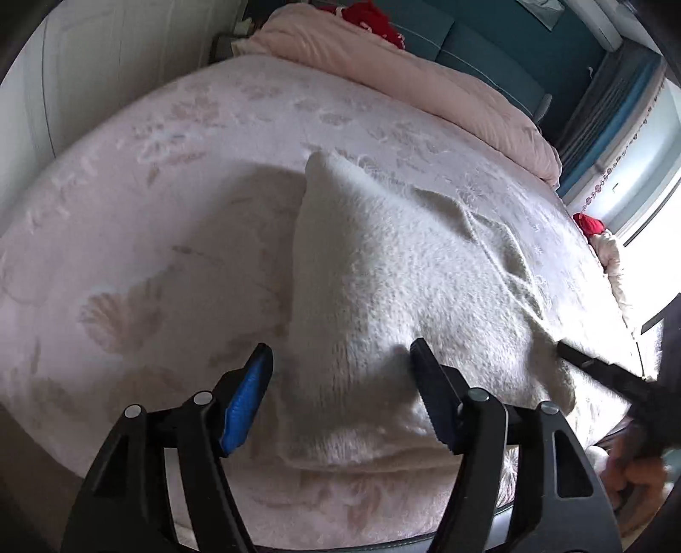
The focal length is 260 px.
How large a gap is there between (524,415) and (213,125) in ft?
1.33

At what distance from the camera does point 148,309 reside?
0.14 metres

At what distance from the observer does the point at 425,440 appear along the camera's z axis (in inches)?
4.25

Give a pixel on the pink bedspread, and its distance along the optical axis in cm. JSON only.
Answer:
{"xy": [149, 192], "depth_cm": 19.0}

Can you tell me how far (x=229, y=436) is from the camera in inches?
2.50

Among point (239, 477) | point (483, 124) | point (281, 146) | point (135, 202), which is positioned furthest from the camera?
point (483, 124)

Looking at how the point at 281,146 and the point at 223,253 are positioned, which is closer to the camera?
the point at 223,253

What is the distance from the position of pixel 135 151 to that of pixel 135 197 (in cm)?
8.9

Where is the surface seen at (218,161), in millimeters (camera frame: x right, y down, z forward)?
(-133, -127, 245)

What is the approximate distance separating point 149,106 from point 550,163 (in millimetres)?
1815

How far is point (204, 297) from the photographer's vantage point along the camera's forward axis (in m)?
0.16

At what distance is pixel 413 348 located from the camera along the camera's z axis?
0.392 ft

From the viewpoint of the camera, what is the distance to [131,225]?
0.545ft

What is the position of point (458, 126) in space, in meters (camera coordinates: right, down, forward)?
(0.466, -0.597, 0.841)

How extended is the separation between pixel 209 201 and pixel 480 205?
45.4cm

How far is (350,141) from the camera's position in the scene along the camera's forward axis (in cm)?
38.1

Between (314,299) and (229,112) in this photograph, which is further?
(229,112)

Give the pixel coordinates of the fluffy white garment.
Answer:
(383, 272)

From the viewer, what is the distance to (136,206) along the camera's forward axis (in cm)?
17.7
